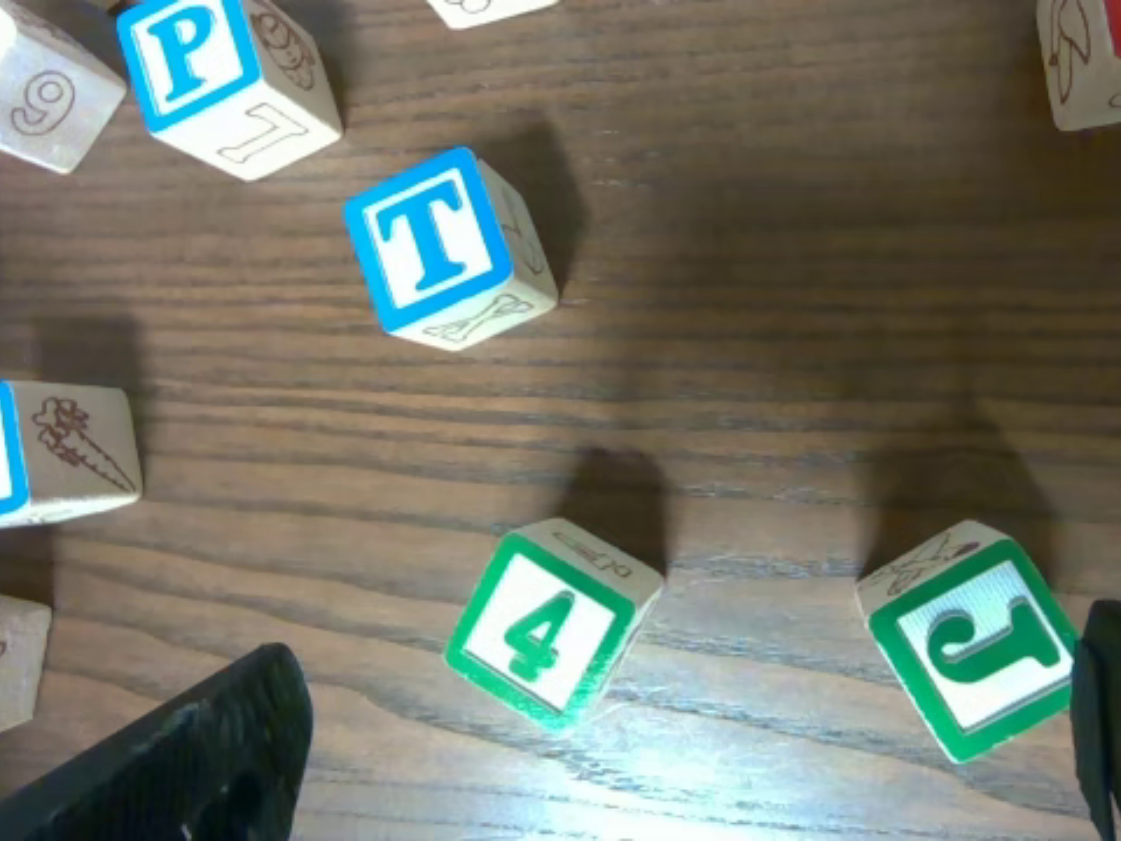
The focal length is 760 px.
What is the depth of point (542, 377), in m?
0.178
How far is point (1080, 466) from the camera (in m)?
0.158
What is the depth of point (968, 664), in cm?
13.1
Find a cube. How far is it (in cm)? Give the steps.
Location: (970, 629)
Edges: (902, 681), (1050, 592)
Apparent size = √((1050 − 902)² + (681 − 592)²) = 173 px
Real size ≈ 3.0 cm
Depth = focal length × real size / apparent size = 760 × 3.0 / 173 = 13.2 cm
